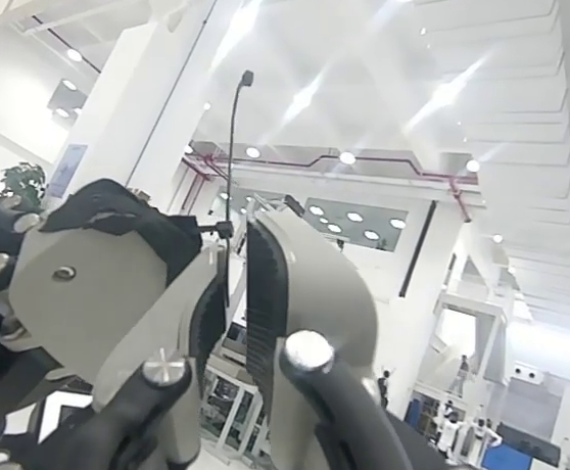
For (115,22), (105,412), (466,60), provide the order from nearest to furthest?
1. (105,412)
2. (466,60)
3. (115,22)

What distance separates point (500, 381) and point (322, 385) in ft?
23.650

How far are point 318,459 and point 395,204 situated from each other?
7347 mm

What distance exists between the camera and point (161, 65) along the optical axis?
4.711 metres

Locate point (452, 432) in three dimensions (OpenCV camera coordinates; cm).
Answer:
(215.0, 261.9, 621.4)

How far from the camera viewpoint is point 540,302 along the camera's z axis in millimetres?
6977

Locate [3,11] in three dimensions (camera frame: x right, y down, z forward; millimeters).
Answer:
(-3914, -3080, 5936)

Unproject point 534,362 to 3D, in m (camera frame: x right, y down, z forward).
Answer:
(3.364, 1.760, 6.620)

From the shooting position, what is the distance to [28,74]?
21.968 ft

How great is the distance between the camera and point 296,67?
576.6 centimetres

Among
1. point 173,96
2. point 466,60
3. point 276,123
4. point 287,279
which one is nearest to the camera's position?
point 287,279

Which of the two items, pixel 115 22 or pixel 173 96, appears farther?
pixel 115 22

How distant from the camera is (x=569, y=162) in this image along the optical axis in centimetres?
486.2

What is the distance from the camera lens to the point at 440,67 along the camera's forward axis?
4582 millimetres

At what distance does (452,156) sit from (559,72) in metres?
1.887

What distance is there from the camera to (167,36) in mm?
4688

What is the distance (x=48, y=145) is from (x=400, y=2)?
5.417 meters

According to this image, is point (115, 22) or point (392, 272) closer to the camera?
point (115, 22)

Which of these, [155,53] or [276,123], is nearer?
[155,53]

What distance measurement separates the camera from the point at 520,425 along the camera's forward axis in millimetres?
6304

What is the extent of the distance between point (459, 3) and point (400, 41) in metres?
0.803

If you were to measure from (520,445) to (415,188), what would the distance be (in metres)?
3.675

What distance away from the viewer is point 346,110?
20.158 feet
